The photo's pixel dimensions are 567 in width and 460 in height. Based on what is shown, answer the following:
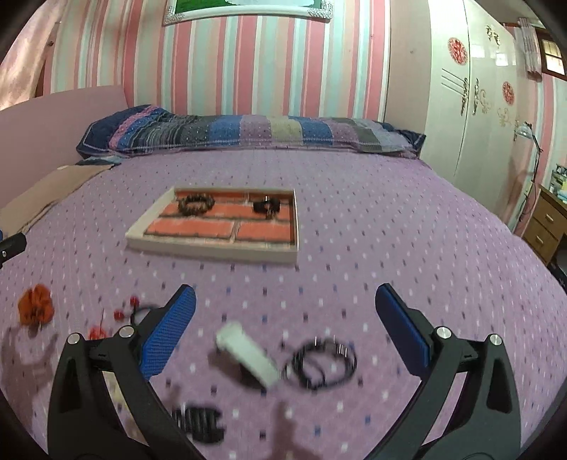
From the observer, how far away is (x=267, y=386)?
0.177 metres

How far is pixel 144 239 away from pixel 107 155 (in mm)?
1079

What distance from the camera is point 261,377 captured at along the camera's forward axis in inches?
6.92

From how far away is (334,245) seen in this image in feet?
1.385

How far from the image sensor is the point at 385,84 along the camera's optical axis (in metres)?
1.456

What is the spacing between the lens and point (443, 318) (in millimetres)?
253

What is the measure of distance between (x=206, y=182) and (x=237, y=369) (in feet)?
1.894

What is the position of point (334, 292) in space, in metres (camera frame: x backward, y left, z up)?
(-0.316, -0.079, -0.102)

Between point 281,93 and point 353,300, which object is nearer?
point 353,300

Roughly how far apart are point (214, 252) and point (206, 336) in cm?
15.2

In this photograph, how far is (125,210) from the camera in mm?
496

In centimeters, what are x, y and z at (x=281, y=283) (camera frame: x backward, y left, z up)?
(-33.0, 0.3, -8.9)

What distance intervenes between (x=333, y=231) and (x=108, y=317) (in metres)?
0.452

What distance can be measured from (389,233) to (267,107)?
1.501m

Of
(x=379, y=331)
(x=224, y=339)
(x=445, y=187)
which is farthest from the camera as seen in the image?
(x=445, y=187)

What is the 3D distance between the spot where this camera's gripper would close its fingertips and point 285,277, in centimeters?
21.6

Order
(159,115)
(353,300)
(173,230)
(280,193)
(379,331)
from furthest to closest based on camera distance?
(159,115)
(280,193)
(173,230)
(353,300)
(379,331)

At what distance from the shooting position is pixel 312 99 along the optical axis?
154.3cm

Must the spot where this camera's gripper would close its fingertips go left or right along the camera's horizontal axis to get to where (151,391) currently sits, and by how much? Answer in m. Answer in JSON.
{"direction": "left", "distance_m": 0.039}

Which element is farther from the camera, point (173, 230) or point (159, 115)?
point (159, 115)

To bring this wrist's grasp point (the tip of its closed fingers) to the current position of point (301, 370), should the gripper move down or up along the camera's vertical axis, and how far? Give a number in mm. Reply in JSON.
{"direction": "down", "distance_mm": 119}

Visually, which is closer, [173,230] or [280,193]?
[173,230]

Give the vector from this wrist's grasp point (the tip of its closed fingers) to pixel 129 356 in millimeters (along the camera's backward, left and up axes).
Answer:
(80, 52, -7)

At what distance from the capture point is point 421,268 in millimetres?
362

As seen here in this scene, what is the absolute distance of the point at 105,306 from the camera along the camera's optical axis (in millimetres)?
236

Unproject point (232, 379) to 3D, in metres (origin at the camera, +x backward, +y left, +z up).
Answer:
(-0.191, 0.055, -0.169)

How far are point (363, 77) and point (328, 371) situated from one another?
1965 mm
